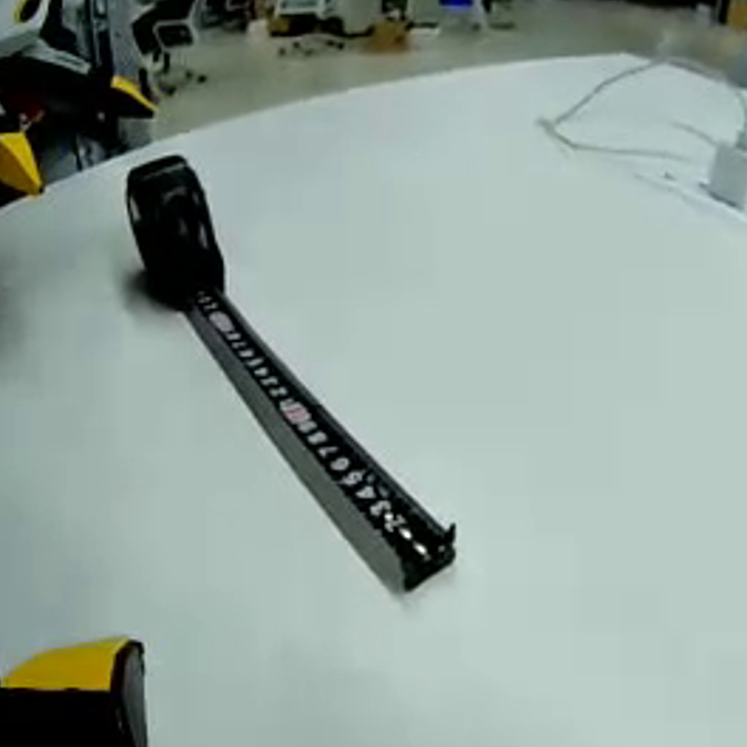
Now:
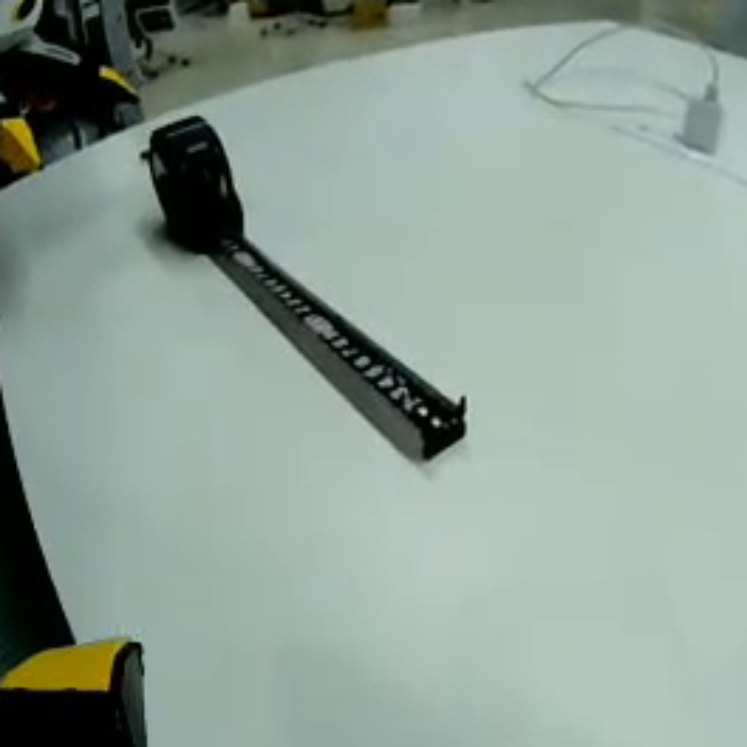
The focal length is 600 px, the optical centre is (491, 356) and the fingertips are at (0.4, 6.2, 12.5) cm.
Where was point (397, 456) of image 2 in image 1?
[376, 582]
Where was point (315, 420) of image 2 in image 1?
[289, 518]
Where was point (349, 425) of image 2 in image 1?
[325, 534]
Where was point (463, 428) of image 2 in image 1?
[451, 556]
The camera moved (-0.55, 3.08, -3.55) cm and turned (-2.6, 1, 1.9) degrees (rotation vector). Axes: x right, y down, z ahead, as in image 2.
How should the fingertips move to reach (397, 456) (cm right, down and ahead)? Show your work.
Match in image 1: (376, 582)
Lens distortion: too large to triangulate
Depth by eye ≈ 25.3 cm
Right of the camera = (x - centre x) × depth / focal length = (397 - 491) × 25.3 / 600 = -4.0 cm
Down from the camera = (y - centre y) × depth / focal length = (456 - 356) × 25.3 / 600 = 4.2 cm
Offset = (right, down, depth) - fingertips = (-4.0, 4.2, 25.3) - (0.4, 6.2, 12.5) = (-4.4, -2.0, 12.8) cm
Between the fingers? no
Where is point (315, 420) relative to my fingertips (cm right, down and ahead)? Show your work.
Match in image 1: (289, 518)
Lens distortion: too large to triangulate
Depth by eye ≈ 26.7 cm
Right of the camera ≈ -8.1 cm
Down from the camera ≈ 2.9 cm
Offset = (right, down, depth) - fingertips = (-8.1, 2.9, 26.7) - (0.4, 6.2, 12.5) = (-8.5, -3.3, 14.2) cm
Between the fingers? no
